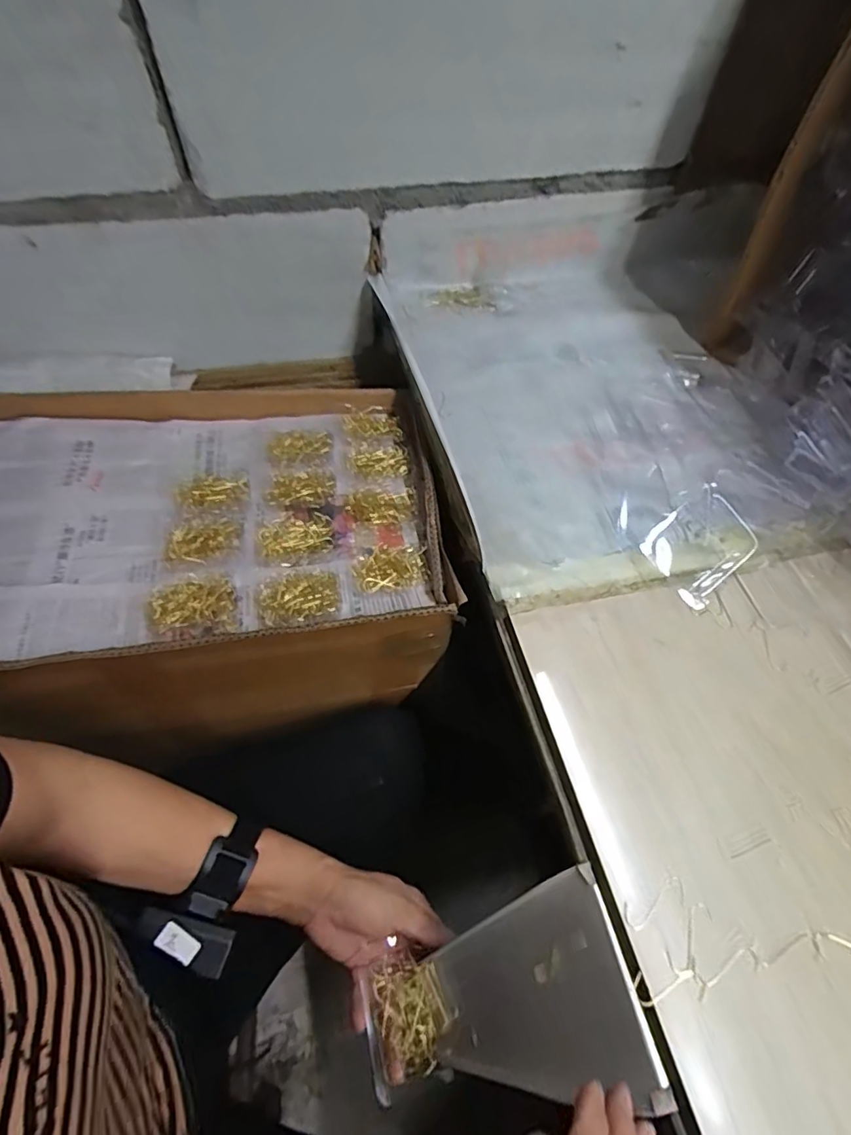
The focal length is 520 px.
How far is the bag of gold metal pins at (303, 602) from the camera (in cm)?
45.5
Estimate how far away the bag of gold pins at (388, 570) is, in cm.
48.4
